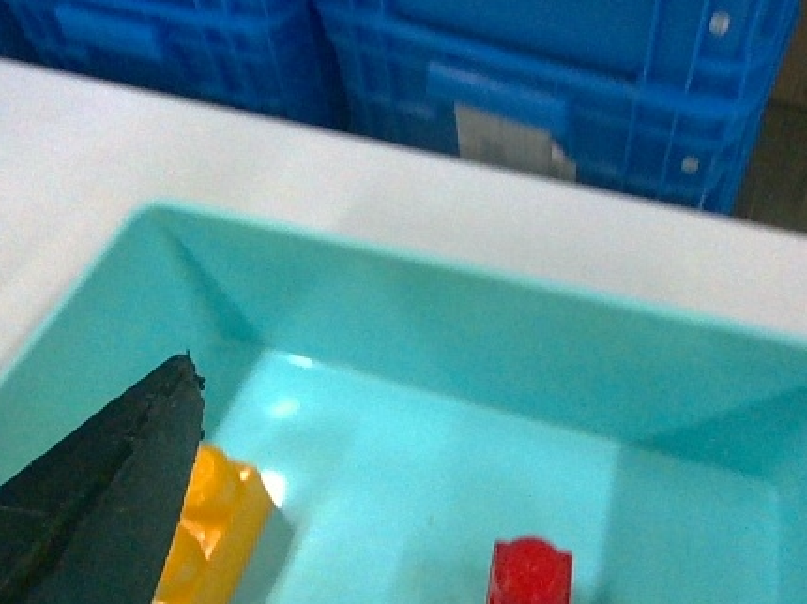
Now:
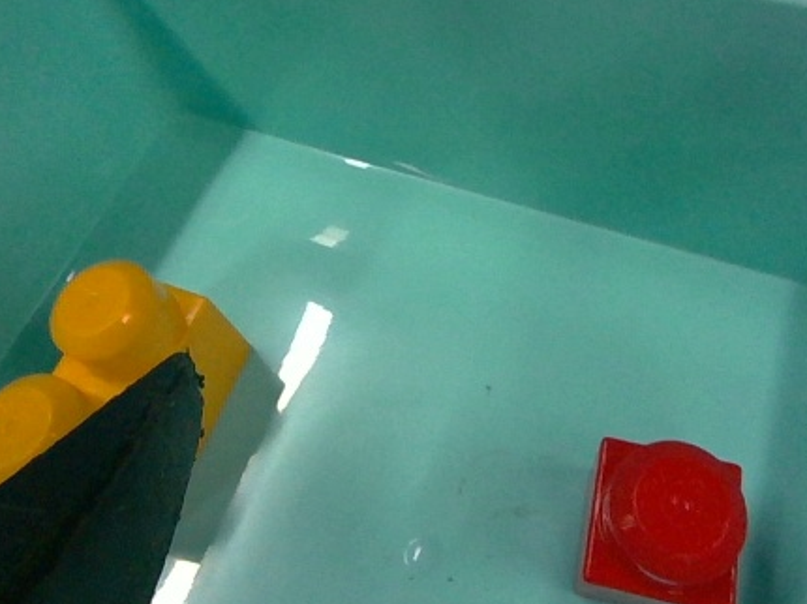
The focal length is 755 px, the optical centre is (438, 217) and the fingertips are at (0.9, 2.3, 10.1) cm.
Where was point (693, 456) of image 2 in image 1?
[540, 543]
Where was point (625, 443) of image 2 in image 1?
[504, 541]
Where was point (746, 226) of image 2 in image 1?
[589, 410]
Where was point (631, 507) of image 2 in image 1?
[506, 575]
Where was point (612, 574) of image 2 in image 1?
out of view
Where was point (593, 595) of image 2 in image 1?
out of view
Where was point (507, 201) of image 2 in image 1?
[440, 395]
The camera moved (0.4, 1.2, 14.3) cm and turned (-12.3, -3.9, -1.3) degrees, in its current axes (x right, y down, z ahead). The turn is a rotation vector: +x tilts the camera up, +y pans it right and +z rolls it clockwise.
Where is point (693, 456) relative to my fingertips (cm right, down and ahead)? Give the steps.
Same point in image 1: (540, 543)
Lens distortion: small
Without the rotation = (540, 543) rotated by (12.3, 3.9, 1.3) degrees = (579, 369)
Shift in x = 579 − 693 = -114 px
Pixels from centre = 579 − 438 = 141 px
Depth = (focal length × move right − pixels from centre × move ahead) / shift = (755 × 0.4 − 141 × 14.3) / (-114) = (302 − 2016.3) / (-114) = -1714.3 / (-114) = 15.0 cm
Right of the camera = (x − centre x) × depth / focal length = (693 − 438) × 15.0 / 755 = 5.1 cm
Down from the camera = (y − centre y) × depth / focal length = (456 − 217) × 15.0 / 755 = 4.7 cm
From the fingertips = (right, down, depth) − fingertips = (5.1, 4.7, 15.0) − (0.9, 2.3, 10.1) = (4.2, 2.4, 4.9) cm
Between the fingers? no
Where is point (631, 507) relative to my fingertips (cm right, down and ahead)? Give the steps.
Same point in image 1: (506, 575)
Lens distortion: small
Without the rotation = (506, 575) rotated by (12.3, 3.9, 1.3) degrees = (546, 396)
Shift in y = 396 − 507 = -111 px
Pixels from centre = 396 − 217 = 179 px
Depth = (focal length × move down − pixels from centre × move ahead) / shift = (755 × 1.2 − 179 × 14.3) / (-111) = (906 − 2559.7) / (-111) = -1653.7 / (-111) = 14.9 cm
Right of the camera = (x − centre x) × depth / focal length = (631 − 438) × 14.9 / 755 = 3.8 cm
Down from the camera = (y − centre y) × depth / focal length = (507 − 217) × 14.9 / 755 = 5.7 cm
From the fingertips = (right, down, depth) − fingertips = (3.8, 5.7, 14.9) − (0.9, 2.3, 10.1) = (2.9, 3.4, 4.8) cm
Between the fingers? no
